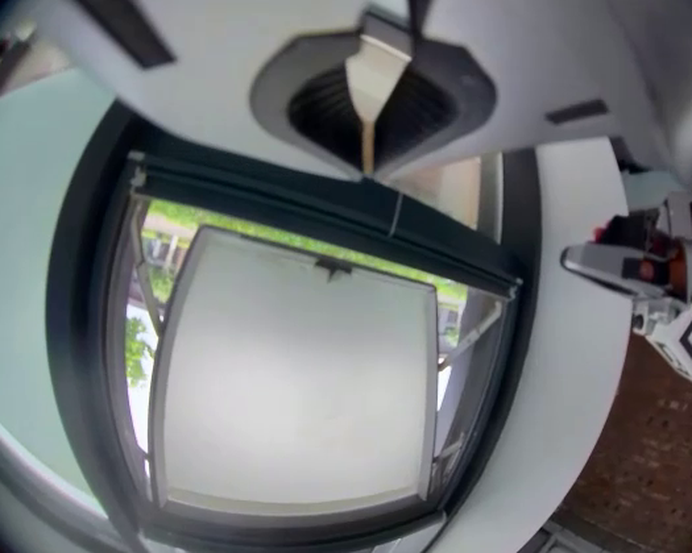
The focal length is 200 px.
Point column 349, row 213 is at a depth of 11.2 inches.
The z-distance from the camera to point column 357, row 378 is 21.5 inches.
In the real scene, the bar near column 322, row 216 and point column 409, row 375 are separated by 22.9 inches, point to point.
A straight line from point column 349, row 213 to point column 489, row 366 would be 20.4 inches long.
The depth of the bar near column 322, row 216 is 10.9 inches.
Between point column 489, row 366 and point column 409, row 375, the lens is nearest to point column 489, row 366.
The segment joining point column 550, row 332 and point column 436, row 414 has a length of 16.7 inches.
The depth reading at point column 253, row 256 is 22.2 inches.
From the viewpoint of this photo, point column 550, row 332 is 13.2 inches away.
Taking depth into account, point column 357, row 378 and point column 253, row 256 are 18.5 inches apart.
